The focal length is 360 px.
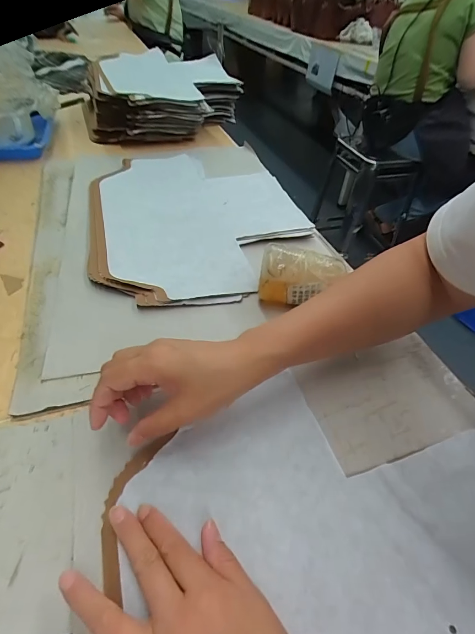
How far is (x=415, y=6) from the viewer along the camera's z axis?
1047 millimetres

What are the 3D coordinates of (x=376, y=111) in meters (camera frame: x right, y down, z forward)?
(0.479, -0.707, 1.226)

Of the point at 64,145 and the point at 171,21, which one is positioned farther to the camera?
the point at 171,21

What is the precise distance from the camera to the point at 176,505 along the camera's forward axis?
270 millimetres

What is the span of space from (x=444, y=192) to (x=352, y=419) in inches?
55.94

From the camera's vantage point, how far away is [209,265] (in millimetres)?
469

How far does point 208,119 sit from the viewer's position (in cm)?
81.4

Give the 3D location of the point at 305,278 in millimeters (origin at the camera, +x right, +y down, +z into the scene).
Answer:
(74, -42, 388)

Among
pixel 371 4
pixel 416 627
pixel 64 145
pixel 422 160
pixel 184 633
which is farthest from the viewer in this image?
pixel 371 4

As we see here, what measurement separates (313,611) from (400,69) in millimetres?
1400

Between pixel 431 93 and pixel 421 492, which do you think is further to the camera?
pixel 431 93

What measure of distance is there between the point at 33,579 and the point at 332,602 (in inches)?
7.80

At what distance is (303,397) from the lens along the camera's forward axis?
1.117 feet

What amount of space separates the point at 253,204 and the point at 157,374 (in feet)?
1.323

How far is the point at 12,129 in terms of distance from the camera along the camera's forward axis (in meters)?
0.650

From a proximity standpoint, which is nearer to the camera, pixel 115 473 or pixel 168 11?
pixel 115 473

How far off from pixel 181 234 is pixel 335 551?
1.351ft

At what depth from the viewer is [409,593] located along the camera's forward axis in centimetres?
23.8

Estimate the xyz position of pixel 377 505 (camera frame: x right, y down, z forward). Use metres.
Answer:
(0.108, 0.146, 0.274)

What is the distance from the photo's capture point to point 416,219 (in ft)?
4.829

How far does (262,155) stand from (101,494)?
1.965 m

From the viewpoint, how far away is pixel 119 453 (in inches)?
11.62

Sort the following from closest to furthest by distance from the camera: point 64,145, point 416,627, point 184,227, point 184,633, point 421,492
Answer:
point 184,633 < point 416,627 < point 421,492 < point 184,227 < point 64,145
